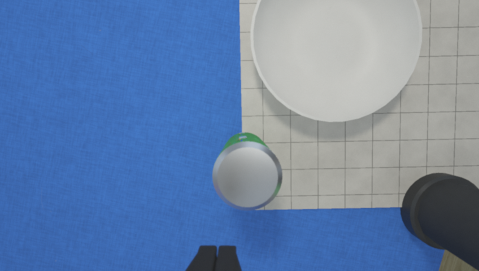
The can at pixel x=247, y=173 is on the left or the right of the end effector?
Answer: right
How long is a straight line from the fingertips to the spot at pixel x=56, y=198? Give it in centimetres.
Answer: 30.1 cm
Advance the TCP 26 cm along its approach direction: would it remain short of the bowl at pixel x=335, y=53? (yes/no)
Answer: no
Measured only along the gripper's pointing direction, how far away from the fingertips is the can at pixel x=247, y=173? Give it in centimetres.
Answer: 6.6 cm
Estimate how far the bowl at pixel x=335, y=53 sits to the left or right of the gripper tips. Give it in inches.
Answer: 4.9 in right
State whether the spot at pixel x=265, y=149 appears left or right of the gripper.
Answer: right
